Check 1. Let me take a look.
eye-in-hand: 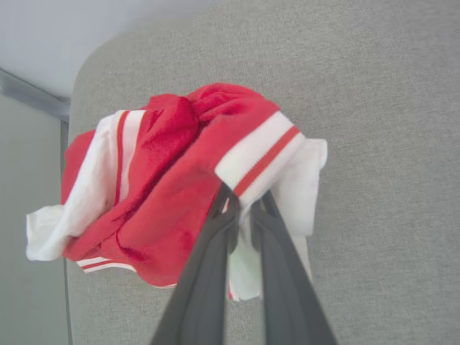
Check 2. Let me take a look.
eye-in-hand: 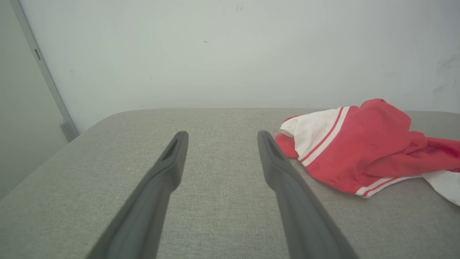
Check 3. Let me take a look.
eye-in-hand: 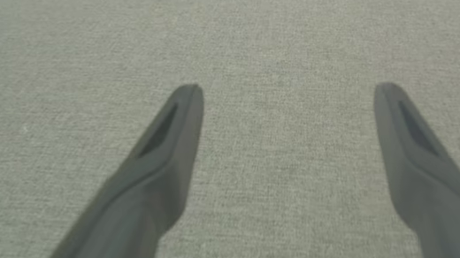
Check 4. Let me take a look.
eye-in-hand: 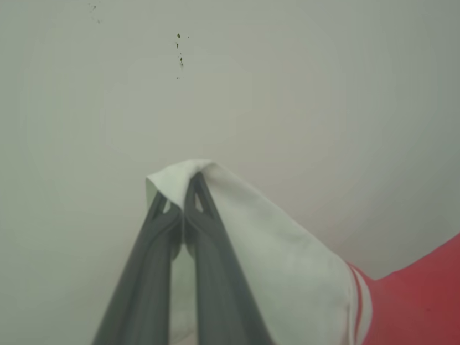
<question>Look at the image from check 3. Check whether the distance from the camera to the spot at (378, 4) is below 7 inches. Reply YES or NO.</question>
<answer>NO</answer>
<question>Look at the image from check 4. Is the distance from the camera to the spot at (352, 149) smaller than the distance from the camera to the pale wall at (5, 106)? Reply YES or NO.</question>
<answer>NO</answer>
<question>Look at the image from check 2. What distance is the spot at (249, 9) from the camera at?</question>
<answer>20.7 inches</answer>
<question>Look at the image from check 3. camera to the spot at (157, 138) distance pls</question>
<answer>3.6 inches</answer>
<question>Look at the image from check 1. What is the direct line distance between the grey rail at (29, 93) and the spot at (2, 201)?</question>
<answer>11.2 inches</answer>
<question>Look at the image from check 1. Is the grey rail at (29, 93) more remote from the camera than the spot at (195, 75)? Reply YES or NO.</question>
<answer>YES</answer>
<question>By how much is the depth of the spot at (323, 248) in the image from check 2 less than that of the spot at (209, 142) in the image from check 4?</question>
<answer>11.2 inches</answer>
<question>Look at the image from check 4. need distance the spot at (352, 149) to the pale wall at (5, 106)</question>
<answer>20.2 inches</answer>
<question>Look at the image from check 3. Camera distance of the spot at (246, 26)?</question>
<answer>13.1 inches</answer>
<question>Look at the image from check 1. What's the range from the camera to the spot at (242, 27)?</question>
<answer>10.7 inches</answer>
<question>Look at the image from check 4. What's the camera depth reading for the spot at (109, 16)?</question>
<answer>10.5 inches</answer>
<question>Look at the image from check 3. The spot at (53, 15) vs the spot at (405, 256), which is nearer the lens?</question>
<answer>the spot at (405, 256)</answer>
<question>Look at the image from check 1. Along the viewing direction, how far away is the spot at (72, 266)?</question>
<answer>11.1 inches</answer>
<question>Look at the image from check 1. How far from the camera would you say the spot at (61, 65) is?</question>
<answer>22.7 inches</answer>
